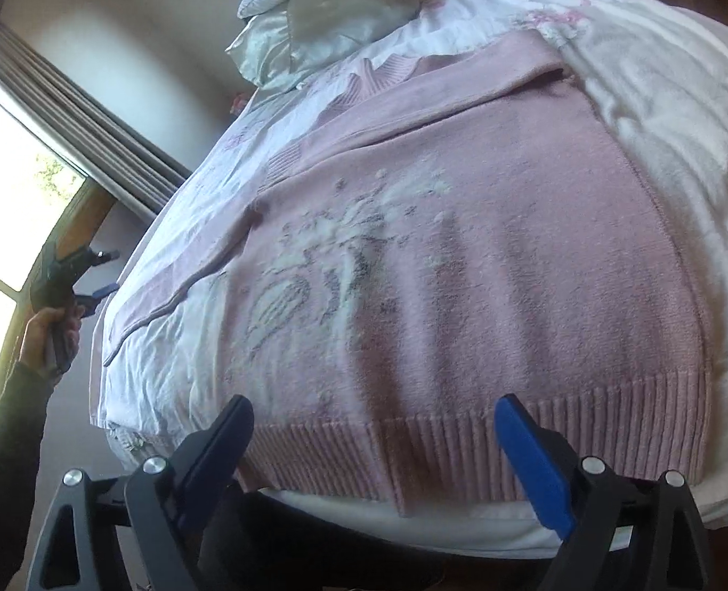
the spot at (233,136) z-depth (centimeters): 88.2
spatial distance the spot at (330,315) to the spot at (519,507) (centimeters): 21.1
the spot at (485,208) distance from lens (centimeters): 23.1
the spot at (534,132) camera range (centimeters): 23.8
closest between the spot at (519,507) and the spot at (127,323): spot at (519,507)
depth at the spot at (330,315) (centimeters): 27.0
the spot at (347,107) depth estimate (centimeters): 46.0
